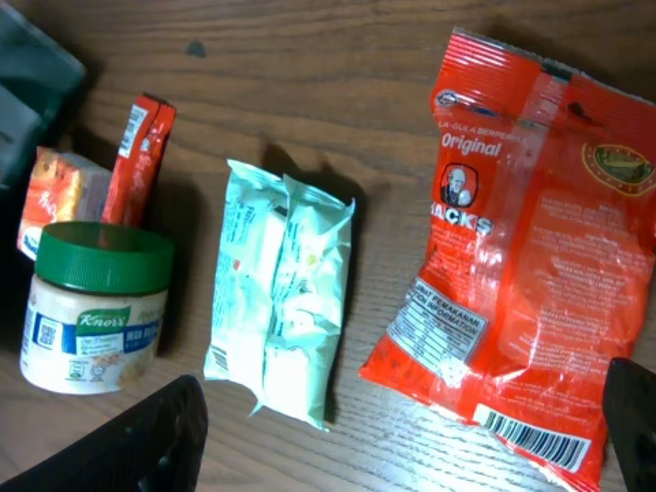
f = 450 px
With x set to the pale green packet located at (286, 227)'s center column, would img[:, x:] contain the jar's center?
[A] yes
[B] no
[B] no
Viewed from the camera, which direction does the jar move if it trades places with the pale green packet located at (286, 227): right or left?
[A] right
[B] left
[A] right
